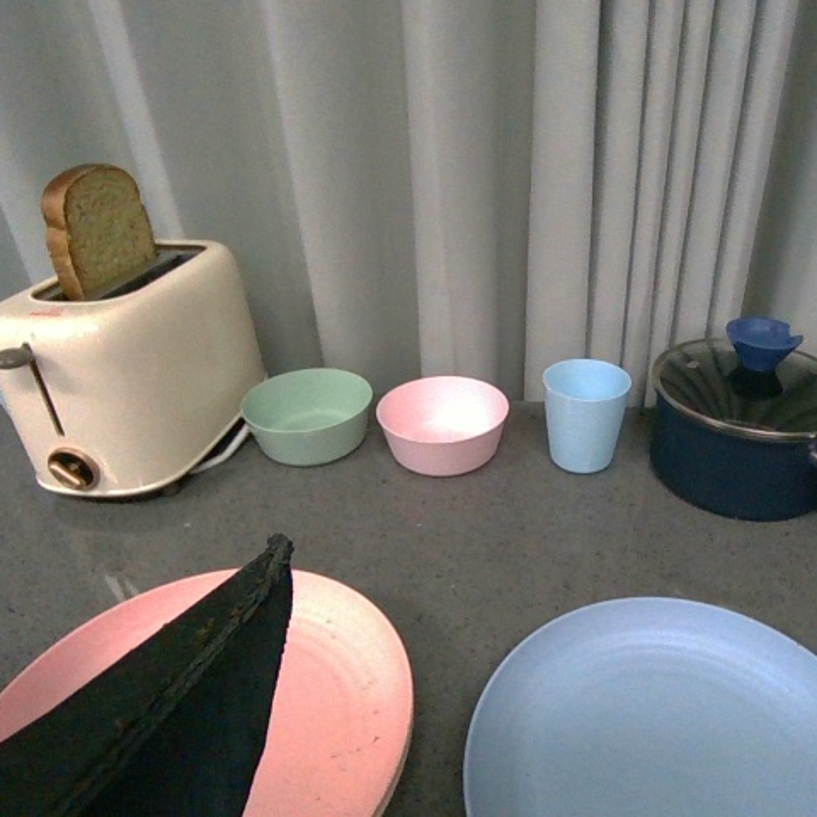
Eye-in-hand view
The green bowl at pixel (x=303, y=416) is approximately 4.3 in in width.
